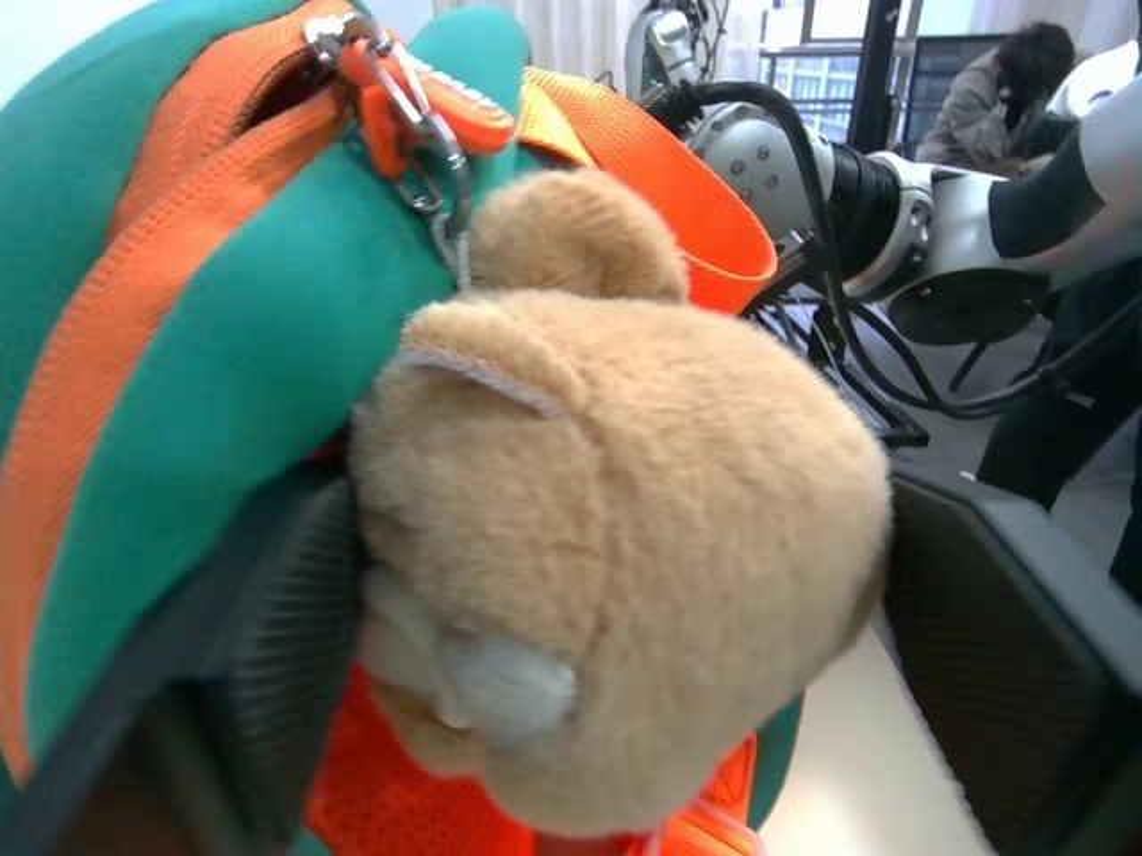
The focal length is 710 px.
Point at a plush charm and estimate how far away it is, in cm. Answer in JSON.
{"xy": [625, 507], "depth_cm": 7.1}
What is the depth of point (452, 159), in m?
0.09
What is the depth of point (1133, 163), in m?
0.25
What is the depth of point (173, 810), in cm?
6.2
